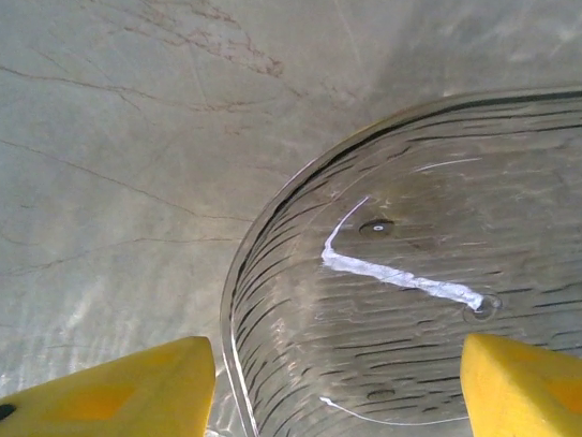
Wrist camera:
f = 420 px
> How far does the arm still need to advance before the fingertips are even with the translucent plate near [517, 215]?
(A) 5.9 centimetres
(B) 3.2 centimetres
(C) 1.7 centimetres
(B)
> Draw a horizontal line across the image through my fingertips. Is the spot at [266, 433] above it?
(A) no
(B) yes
(A)
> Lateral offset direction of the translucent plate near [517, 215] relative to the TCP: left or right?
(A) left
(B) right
(B)
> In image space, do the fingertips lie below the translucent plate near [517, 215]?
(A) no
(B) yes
(B)
